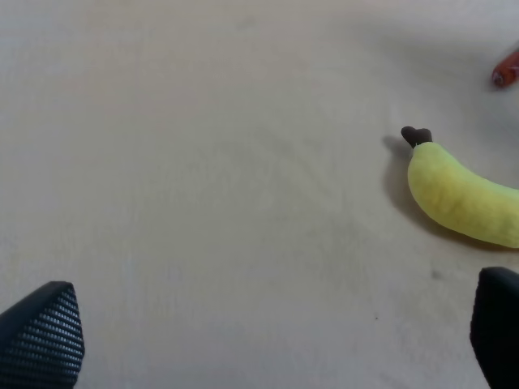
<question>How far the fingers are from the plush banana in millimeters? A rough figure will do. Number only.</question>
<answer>315</answer>
